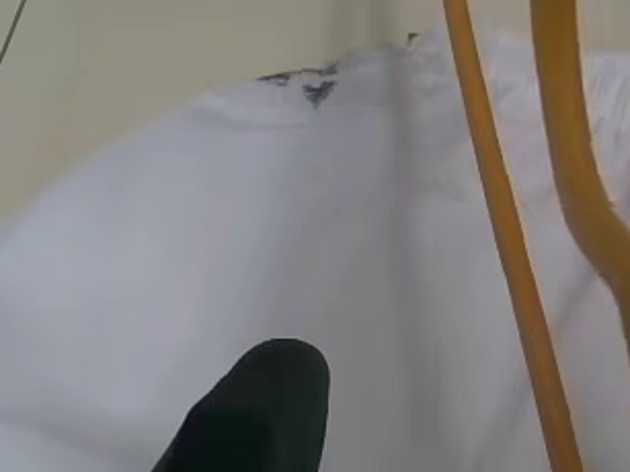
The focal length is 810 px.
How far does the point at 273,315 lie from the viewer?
202mm

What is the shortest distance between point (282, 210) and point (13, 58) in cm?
12.6

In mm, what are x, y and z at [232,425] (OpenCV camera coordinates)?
(-8, 18, 76)

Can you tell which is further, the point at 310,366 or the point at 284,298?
the point at 284,298

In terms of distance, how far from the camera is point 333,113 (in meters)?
0.22

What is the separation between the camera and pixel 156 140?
0.763 ft

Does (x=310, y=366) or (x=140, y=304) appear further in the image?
(x=140, y=304)

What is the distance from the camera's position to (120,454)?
0.639 ft

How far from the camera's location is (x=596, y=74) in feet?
0.69

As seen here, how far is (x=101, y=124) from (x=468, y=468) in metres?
0.16

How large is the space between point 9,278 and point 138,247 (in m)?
0.04

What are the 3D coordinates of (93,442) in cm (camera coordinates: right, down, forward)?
(-5.2, 5.0, 19.8)

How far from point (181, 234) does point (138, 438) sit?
53mm

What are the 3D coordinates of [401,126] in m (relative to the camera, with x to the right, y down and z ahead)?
(0.023, -0.029, 0.215)

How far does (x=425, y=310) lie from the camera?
0.626 feet

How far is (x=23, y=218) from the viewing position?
0.23 meters

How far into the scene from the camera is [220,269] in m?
0.21

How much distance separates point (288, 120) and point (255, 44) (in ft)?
0.17

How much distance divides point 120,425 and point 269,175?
2.87 inches

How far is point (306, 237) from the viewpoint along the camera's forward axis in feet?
0.68
